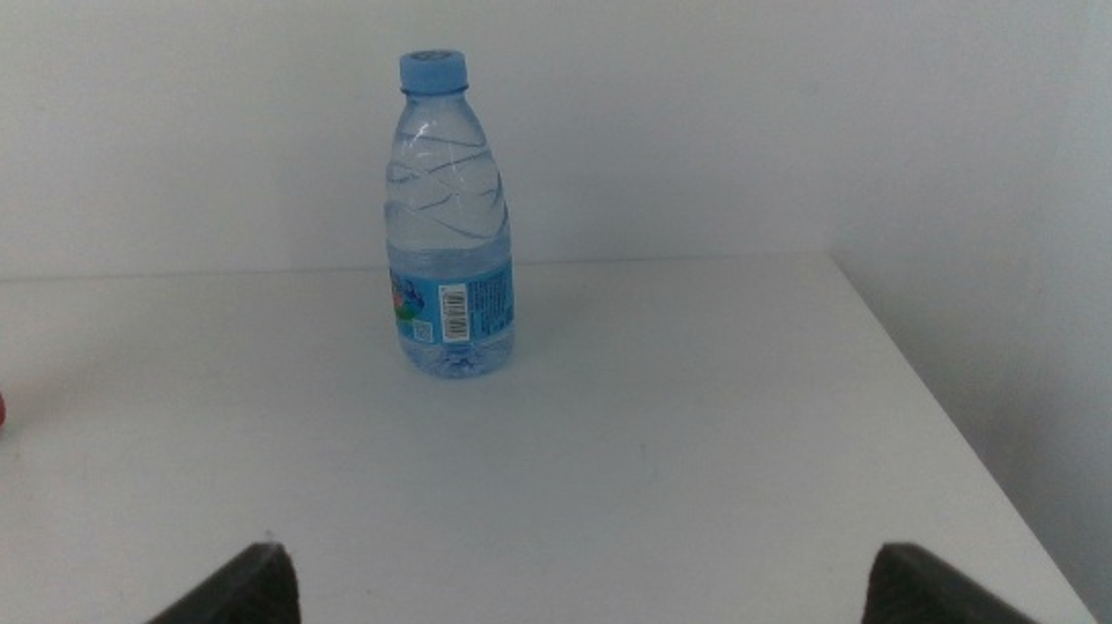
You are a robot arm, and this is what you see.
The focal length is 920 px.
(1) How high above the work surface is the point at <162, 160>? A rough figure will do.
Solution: It's 8 cm up.
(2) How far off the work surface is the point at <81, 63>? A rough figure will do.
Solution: It's 14 cm up.
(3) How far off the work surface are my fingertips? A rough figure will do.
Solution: I'd estimate 16 cm.
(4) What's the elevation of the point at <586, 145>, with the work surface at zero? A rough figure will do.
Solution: It's 8 cm up.
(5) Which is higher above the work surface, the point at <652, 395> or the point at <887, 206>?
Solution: It's the point at <887, 206>.
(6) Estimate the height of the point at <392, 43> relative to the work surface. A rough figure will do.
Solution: Its height is 15 cm.
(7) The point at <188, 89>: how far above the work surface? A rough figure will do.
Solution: Its height is 13 cm.
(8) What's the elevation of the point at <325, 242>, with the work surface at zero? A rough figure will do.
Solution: Its height is 2 cm.
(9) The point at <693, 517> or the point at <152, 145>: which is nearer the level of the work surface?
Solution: It's the point at <693, 517>.
